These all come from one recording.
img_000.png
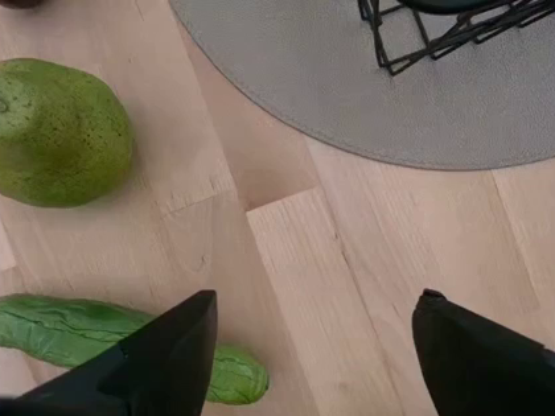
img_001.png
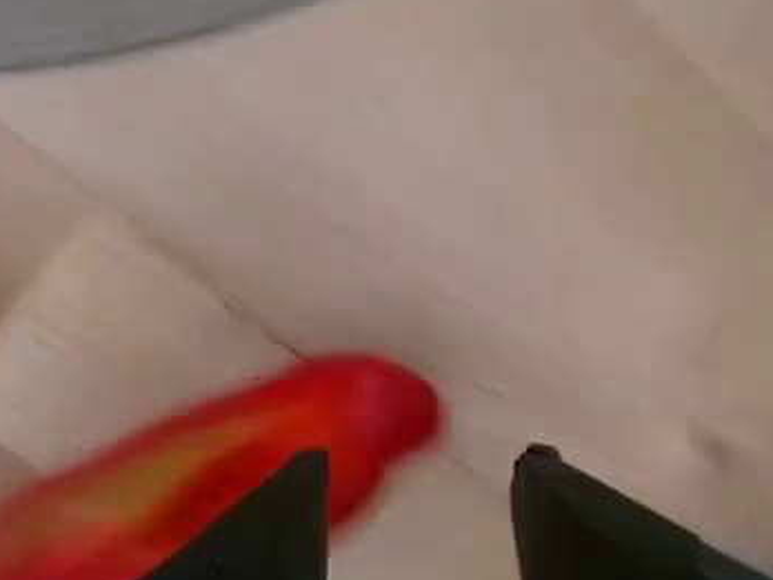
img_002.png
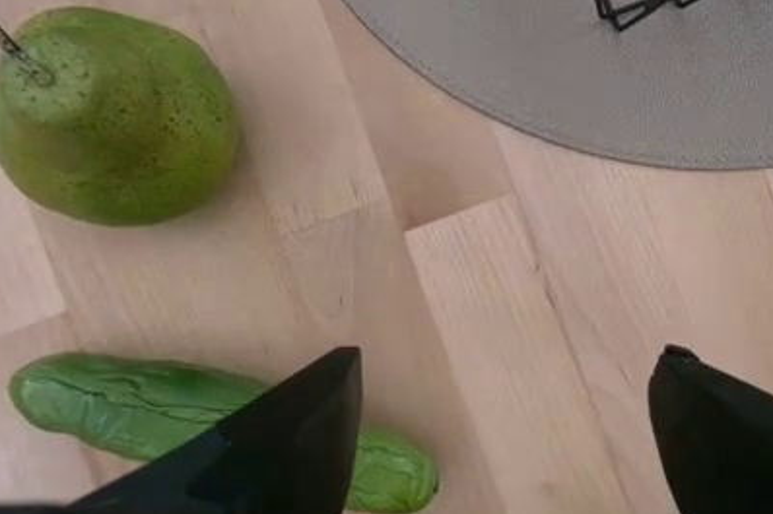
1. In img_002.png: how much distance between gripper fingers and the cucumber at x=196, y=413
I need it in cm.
14.2
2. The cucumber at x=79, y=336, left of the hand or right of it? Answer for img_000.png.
left
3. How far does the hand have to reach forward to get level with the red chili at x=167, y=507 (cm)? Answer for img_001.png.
0.9
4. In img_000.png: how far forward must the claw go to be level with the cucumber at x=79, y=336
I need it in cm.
8.6
